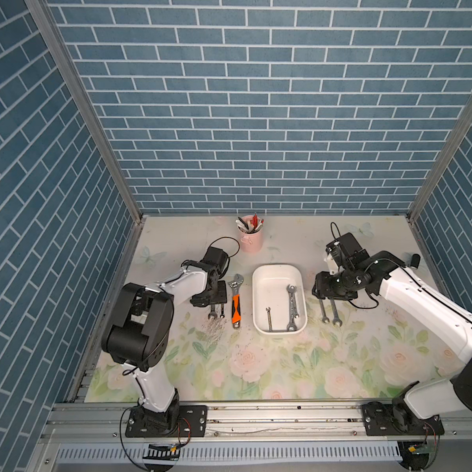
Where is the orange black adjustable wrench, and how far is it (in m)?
(238, 279), 1.019 m
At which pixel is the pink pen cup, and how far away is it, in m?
(248, 242), 1.040 m
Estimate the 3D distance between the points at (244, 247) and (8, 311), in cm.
67.3
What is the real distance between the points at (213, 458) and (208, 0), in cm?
112.1
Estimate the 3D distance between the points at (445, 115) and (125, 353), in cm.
110.6
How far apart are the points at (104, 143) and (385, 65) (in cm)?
91.5
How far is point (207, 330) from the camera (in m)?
0.91
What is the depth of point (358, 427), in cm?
74.5
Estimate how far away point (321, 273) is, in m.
0.73
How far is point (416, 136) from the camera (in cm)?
99.7
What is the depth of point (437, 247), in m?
1.12
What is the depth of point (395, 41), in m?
0.78
